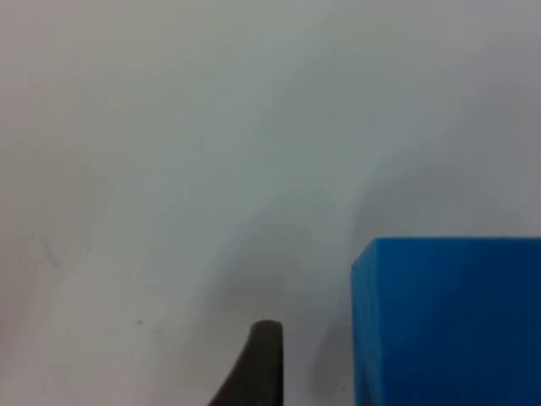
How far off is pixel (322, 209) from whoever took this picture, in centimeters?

Close to 15.6 cm.

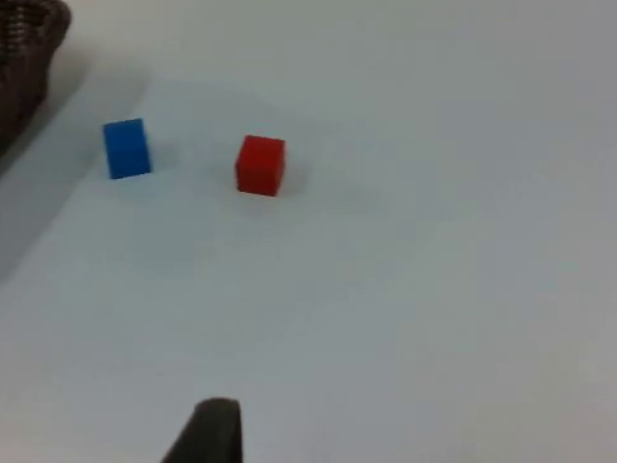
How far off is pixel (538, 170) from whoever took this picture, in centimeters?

Close to 55.9 cm.

